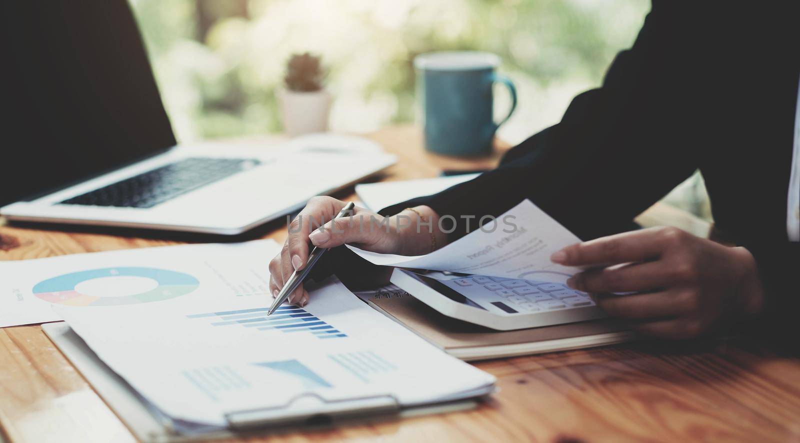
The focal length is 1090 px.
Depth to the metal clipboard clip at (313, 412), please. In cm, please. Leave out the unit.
65.1
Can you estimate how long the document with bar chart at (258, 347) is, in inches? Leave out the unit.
11.5
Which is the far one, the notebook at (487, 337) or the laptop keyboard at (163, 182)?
laptop keyboard
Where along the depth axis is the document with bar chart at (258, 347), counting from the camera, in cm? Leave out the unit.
72.4
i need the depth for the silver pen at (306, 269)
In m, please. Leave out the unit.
0.805
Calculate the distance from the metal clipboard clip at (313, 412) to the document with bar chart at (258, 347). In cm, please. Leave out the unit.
9.0
